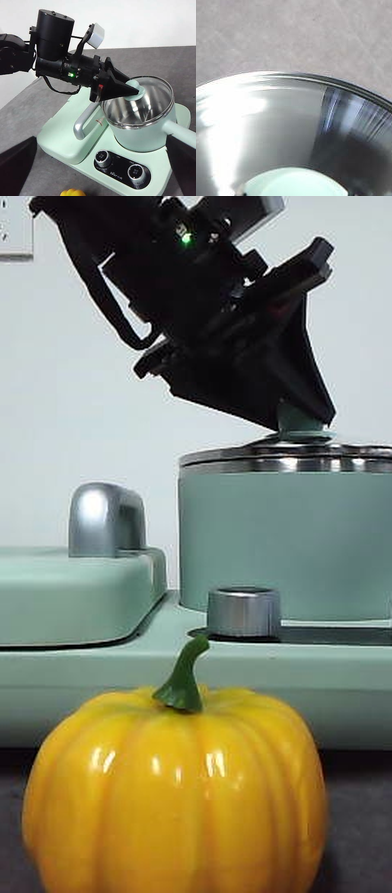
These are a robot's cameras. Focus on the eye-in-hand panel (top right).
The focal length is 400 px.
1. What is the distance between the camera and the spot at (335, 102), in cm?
It's roughly 18.0 centimetres from the lens.
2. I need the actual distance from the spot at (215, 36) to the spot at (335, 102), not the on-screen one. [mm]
My estimate is 231 millimetres.
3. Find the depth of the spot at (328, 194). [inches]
4.3 inches or so.
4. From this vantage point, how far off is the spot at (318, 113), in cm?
The depth is 17.9 centimetres.
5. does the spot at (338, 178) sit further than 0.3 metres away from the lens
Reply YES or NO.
NO
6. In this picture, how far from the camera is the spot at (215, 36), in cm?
About 38.4 centimetres.
